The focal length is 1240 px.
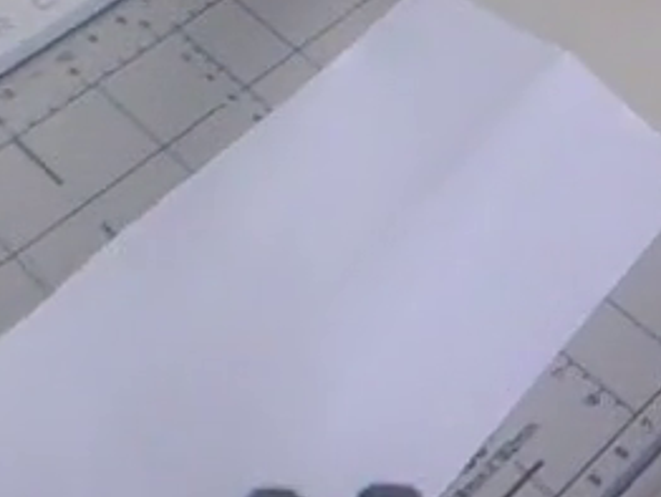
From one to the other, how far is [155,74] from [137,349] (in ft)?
0.313

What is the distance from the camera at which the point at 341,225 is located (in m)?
0.319

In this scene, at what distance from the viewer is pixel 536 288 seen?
0.980 feet

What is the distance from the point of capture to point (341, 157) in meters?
0.334

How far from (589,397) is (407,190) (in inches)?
2.94

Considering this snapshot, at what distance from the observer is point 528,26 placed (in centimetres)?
37.8

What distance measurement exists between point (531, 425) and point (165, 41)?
16.1 centimetres

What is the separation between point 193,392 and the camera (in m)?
0.287

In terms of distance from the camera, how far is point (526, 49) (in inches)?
13.39

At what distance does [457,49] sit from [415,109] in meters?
0.023

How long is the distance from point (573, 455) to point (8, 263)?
14.9 cm

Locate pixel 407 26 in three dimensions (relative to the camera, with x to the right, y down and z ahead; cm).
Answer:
(2.2, -6.4, 35.9)

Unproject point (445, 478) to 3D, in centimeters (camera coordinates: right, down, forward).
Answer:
(2.5, 5.1, 27.1)

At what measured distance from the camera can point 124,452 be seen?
0.276 m

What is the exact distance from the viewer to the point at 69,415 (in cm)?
28.3

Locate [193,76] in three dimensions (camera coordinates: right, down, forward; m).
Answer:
(-0.039, -0.049, 0.357)

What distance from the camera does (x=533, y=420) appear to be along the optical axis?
0.278 meters

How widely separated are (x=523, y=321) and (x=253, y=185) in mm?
84
